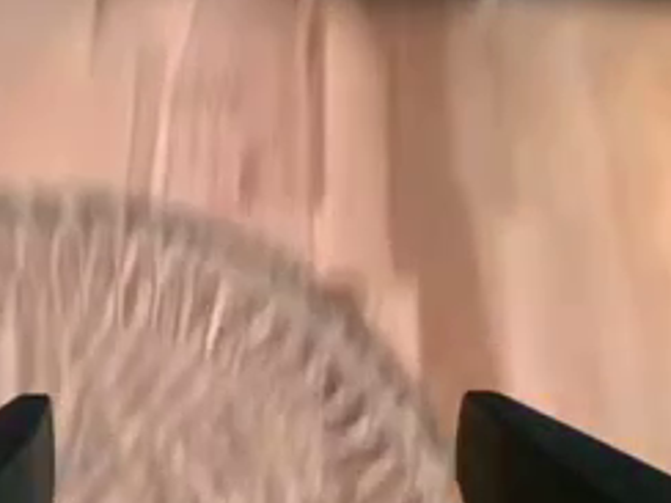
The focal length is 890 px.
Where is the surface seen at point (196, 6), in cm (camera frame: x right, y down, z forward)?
(-8.1, -14.1, 51.6)

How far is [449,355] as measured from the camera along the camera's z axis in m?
0.430

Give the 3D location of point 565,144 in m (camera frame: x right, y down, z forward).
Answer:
(0.120, -0.057, 0.514)

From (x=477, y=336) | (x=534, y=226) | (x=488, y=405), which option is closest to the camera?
(x=488, y=405)

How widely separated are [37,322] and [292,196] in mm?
144

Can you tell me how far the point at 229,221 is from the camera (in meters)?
0.443

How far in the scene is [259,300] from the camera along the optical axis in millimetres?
420

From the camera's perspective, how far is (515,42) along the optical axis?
55.0 centimetres

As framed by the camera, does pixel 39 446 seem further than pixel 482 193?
No

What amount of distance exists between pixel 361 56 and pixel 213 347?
205mm

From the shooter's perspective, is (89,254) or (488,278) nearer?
(89,254)

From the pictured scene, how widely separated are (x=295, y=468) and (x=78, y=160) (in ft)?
0.618

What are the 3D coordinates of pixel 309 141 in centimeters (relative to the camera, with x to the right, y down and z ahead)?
(-1.5, -5.8, 48.0)

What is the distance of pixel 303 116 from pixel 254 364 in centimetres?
15.0

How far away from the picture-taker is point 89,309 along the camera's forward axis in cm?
39.7

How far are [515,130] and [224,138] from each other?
0.160 m

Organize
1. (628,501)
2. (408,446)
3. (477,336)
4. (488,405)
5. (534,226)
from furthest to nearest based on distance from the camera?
1. (534,226)
2. (477,336)
3. (408,446)
4. (488,405)
5. (628,501)

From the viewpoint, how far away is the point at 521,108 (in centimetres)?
52.3

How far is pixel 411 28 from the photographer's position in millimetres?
539

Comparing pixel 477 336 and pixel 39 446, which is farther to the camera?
pixel 477 336

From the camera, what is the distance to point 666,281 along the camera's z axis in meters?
0.479

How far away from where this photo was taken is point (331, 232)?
45.2cm

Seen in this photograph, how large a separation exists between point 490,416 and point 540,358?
1.145 ft
